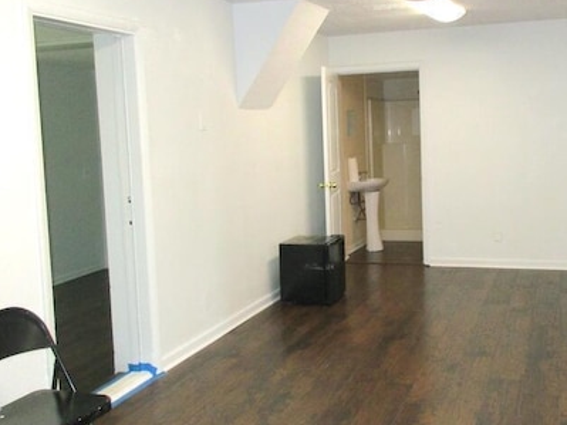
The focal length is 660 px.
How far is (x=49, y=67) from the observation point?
22.7 feet

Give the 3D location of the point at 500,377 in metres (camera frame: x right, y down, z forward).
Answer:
(1.26, 0.96, 3.78)

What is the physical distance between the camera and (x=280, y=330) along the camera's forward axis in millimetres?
4956

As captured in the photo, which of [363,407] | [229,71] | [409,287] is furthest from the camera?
[409,287]

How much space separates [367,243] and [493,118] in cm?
230

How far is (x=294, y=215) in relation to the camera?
627 centimetres

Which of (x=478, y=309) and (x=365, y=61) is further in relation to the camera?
(x=365, y=61)

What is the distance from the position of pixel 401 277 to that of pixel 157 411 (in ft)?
10.9

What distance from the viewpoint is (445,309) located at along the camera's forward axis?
5231 mm

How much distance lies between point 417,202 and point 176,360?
15.8ft

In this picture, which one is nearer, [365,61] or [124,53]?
[124,53]

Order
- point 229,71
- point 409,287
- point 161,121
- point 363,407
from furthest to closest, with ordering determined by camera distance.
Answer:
point 409,287, point 229,71, point 161,121, point 363,407

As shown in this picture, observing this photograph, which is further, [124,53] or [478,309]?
[478,309]

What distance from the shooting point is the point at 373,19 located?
19.3 ft

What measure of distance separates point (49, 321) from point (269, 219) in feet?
8.58

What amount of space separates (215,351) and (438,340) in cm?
151

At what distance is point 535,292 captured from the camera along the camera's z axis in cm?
558

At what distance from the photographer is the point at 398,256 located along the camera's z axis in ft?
24.3

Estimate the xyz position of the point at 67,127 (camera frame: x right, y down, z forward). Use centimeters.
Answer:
(-223, -89, 715)

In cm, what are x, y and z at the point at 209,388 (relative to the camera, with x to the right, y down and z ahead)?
(-42, 101, 393)

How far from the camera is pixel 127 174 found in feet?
13.5

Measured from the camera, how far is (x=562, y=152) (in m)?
6.21

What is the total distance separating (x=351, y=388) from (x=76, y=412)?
5.35ft
